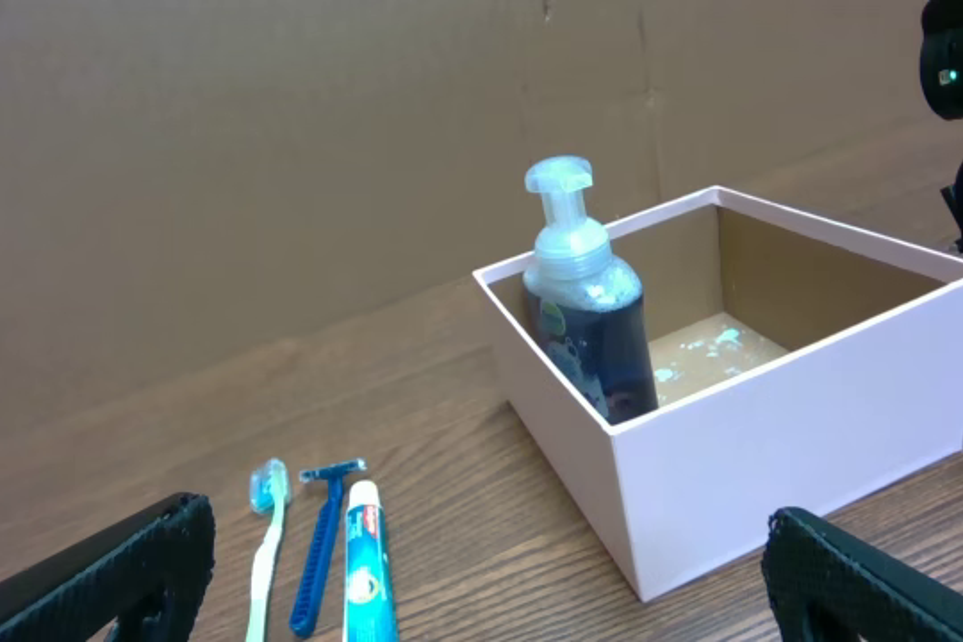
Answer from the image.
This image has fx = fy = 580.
Which way should I push the toothpaste tube at column 368, row 562 to get it closer to the bottle at column 582, row 284: left or right, from the camera's view?
Answer: right
Reading the image line by line, starting at the top like a page of text, which of the toothpaste tube at column 368, row 562 or the bottle at column 582, row 284 comes earlier?
Answer: the bottle
To place a cup beside the bottle at column 582, row 284 on the side away from the toothpaste tube at column 368, row 562, should it go right or left of the bottle at column 582, row 284 in the image?
Answer: right
